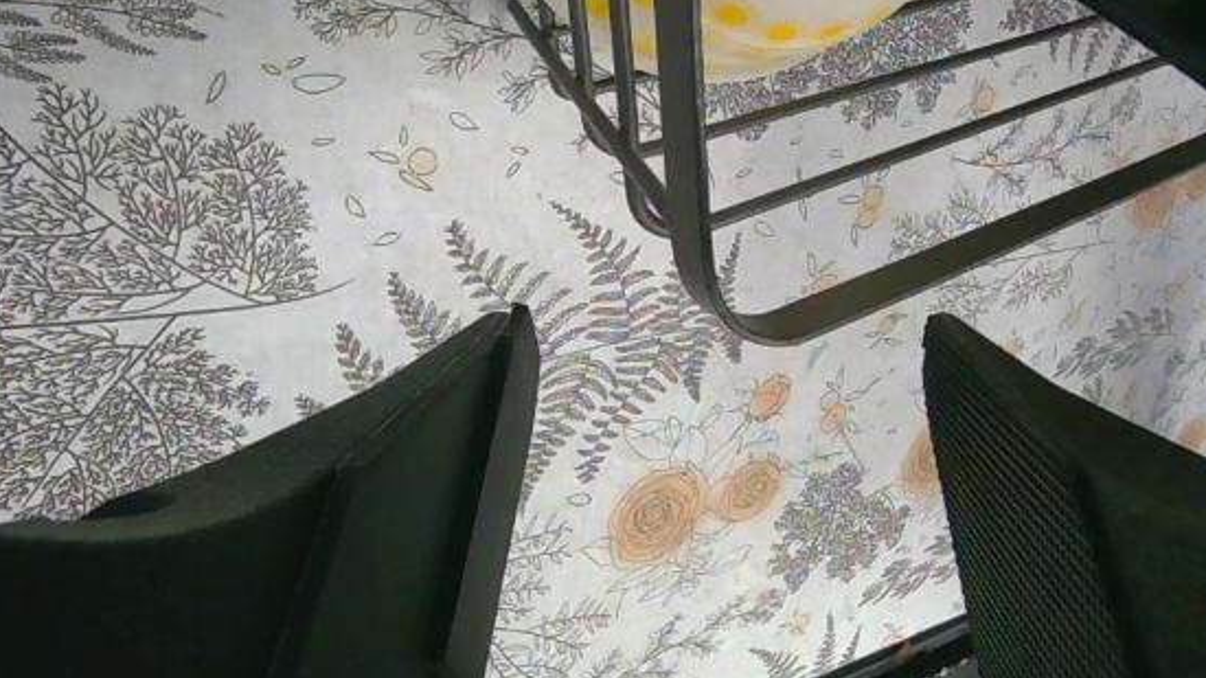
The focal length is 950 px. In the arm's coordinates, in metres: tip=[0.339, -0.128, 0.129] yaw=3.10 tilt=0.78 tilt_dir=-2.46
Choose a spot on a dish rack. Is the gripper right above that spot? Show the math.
Dish rack: pixel (672, 202)
Where the gripper would land: (450, 133)
Error right in the image ≈ -0.003 m
Error up in the image ≈ 0.018 m (measured parallel to the ground, though from here the point appears below the landing spot)
Image right, in the arm's axes = (cos(yaw), sin(yaw)) = (cos(3.10), sin(3.10)) = (-0.999, 0.042)
Image up, in the arm's axes = (-sin(yaw), cos(yaw)) = (-0.042, -0.999)
Move = error right * image right + error up * image up = -0.003 * (-0.999, 0.042) + 0.018 * (-0.042, -0.999) = (0.002, -0.018) m
Target = tip + move = (0.339, -0.128) + (0.002, -0.018) = (0.341, -0.146) m
Length of the move = sqrt(0.002^2 + (-0.018)^2) = 0.018 m
Lined up (within 0.02 m)? 0.018 < 0.02, so yes
